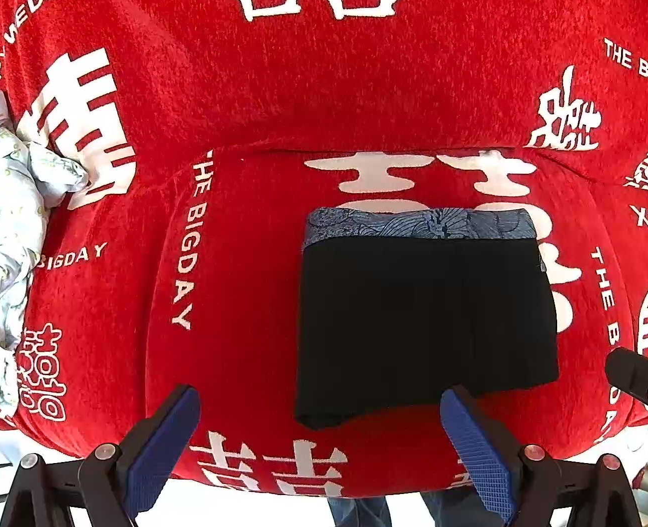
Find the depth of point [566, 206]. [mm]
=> 398 mm
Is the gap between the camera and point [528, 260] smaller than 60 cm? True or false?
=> true
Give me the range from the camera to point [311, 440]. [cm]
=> 31.1 cm
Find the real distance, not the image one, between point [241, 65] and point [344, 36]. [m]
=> 0.139 m
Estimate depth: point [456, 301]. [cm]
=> 27.5 cm
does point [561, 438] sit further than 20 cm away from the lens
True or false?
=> true
